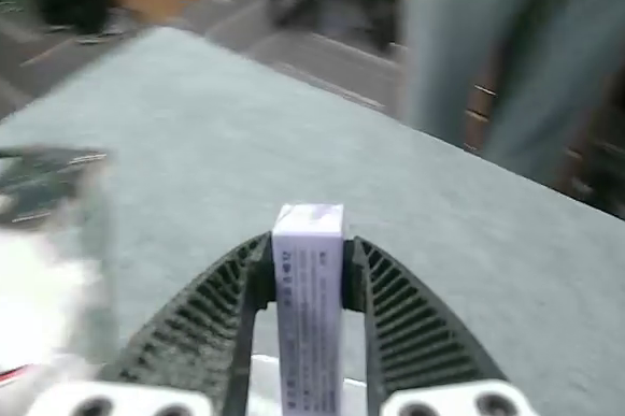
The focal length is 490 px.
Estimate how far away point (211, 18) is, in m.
1.930
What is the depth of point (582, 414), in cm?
34.1
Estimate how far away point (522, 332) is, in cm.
38.2
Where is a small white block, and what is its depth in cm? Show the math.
Position in the image: (309, 295)
Edge pixels: (278, 318), (341, 318)
Span in pixels = 341 - 278 = 63 px
Physical span ≈ 1.7 cm
Depth = focal length * physical span / span in pixels = 490 * 1.7 / 63 = 13.2 cm
